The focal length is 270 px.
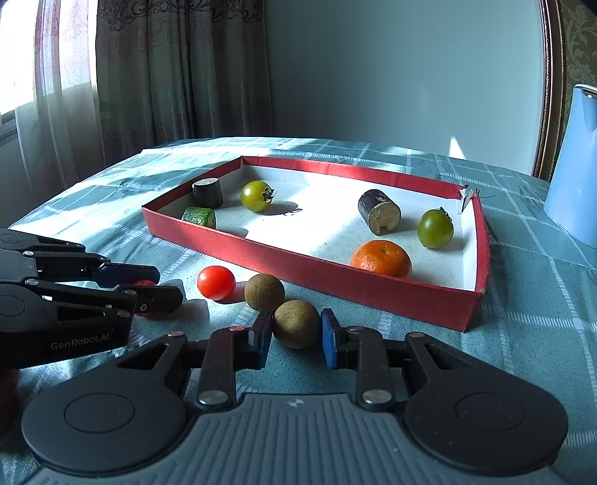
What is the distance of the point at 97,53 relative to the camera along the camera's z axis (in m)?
0.577

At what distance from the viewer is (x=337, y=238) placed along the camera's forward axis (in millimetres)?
258

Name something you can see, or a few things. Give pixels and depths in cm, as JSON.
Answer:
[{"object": "brown round fruit", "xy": [296, 323], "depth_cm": 13.2}]

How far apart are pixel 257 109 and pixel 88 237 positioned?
1204 millimetres

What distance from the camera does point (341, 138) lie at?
3.795 ft

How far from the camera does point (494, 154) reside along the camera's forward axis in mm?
779

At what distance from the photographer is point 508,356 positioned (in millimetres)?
132

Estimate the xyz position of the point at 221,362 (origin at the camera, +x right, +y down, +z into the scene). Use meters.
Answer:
(-0.020, 0.032, 0.072)

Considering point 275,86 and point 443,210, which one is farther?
point 275,86

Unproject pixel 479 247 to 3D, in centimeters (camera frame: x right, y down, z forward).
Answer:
(15.2, -0.1, 19.5)

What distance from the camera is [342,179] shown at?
33.9 centimetres

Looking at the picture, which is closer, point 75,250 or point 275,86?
point 75,250

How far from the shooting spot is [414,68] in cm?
81.7

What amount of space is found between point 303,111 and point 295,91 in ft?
0.364

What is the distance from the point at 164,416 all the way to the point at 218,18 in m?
1.410

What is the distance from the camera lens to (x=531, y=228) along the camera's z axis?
266 mm

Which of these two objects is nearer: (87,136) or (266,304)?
(266,304)

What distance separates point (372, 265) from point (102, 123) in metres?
0.984
